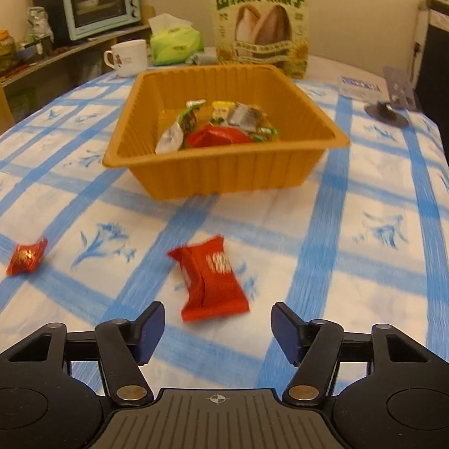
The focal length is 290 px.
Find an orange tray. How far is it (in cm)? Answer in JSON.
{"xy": [206, 171], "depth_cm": 25.3}
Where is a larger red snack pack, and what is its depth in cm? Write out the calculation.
Pixel: (214, 291)
Endpoints: (200, 244), (216, 316)
Size in the image = √((216 - 200)² + (316 - 244)²) = 74 px
True size ≈ 5.3 cm
Distance = focal length × true size / size in the image = 290 × 5.3 / 74 = 20.8 cm
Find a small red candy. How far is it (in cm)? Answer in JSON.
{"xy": [27, 257], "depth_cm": 21.8}
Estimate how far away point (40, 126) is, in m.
0.456
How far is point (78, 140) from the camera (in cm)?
39.3
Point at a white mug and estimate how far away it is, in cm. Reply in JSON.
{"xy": [129, 59], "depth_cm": 56.9}
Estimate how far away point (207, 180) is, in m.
0.266
